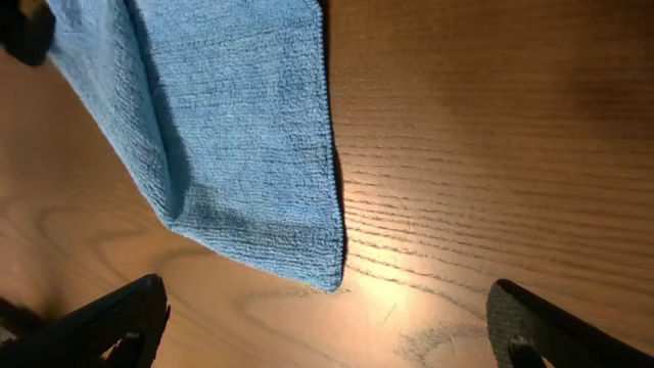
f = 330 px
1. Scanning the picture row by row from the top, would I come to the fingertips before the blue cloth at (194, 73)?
no
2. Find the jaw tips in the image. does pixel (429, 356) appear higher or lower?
lower
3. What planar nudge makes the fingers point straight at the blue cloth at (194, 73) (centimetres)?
8.8 centimeters to the left; 4.6 centimeters up
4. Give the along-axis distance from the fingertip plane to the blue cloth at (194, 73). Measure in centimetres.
15.9 centimeters
